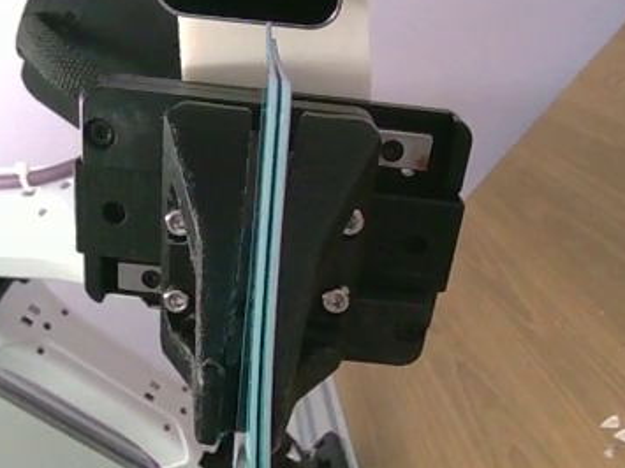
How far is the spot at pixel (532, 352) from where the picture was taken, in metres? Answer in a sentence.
Relative to the camera, the spot at pixel (532, 352) sits at a depth of 0.531 metres.
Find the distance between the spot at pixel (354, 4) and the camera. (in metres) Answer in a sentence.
The range from the camera to the spot at pixel (354, 4) is 0.177 metres.
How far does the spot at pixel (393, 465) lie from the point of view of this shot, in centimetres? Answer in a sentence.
The distance from the camera to the spot at pixel (393, 465) is 57.7 centimetres.
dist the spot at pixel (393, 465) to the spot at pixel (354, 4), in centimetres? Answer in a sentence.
The real-world distance between the spot at pixel (393, 465) and the spot at pixel (354, 4) is approximately 47.7 centimetres.
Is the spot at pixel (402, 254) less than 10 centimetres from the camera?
No
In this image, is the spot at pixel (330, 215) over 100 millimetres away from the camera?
Yes
